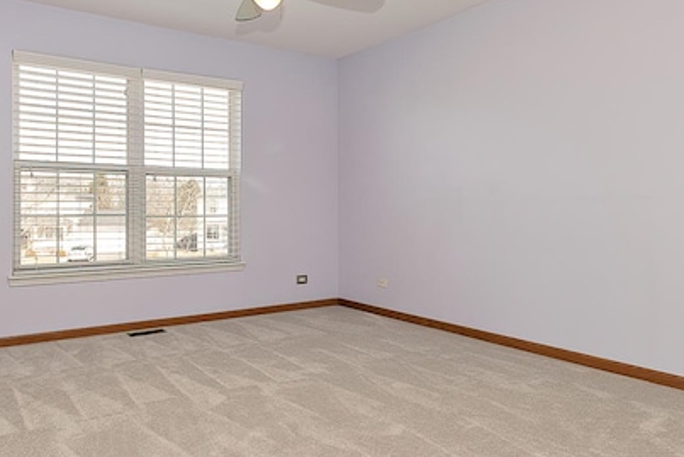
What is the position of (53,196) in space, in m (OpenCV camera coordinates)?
(-2.43, -0.27, 4.49)

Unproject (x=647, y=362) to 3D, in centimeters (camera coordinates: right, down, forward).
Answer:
(190, 82, 381)

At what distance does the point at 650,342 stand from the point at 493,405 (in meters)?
1.24

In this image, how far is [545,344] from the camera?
4386 millimetres

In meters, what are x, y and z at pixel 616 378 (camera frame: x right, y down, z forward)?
(1.73, 0.93, 3.85)

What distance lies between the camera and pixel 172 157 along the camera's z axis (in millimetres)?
5139

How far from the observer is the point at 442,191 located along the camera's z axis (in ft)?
16.9

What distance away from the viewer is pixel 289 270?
19.7 feet

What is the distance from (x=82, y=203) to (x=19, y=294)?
0.88 meters

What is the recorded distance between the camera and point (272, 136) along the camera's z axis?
19.0 feet

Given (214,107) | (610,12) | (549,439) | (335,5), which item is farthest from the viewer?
(214,107)

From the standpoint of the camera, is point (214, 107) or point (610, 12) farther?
point (214, 107)

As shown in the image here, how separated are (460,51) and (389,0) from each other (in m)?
0.83

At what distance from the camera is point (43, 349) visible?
4.23m

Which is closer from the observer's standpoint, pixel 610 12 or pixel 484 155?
pixel 610 12

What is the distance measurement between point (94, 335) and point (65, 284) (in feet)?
1.64

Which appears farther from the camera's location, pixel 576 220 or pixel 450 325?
pixel 450 325

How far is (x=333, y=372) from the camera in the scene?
12.5 ft

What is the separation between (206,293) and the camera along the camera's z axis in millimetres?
5398

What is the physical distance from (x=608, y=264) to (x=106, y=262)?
3.94 meters

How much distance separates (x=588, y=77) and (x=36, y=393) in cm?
414

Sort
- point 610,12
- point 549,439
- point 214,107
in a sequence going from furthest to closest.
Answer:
point 214,107, point 610,12, point 549,439

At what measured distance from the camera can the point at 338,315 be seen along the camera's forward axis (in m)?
5.77
